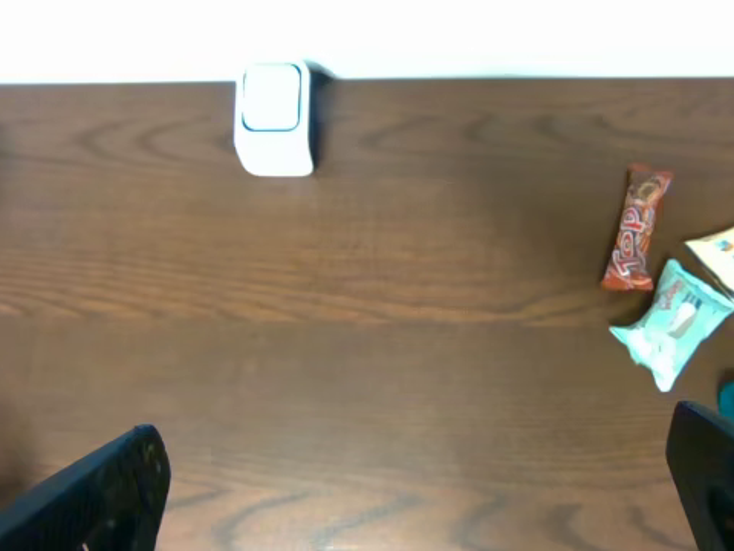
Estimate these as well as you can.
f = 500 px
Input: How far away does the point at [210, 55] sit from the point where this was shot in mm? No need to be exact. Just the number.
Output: 673
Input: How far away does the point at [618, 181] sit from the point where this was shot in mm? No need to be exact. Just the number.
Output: 585
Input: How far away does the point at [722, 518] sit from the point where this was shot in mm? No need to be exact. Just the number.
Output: 78
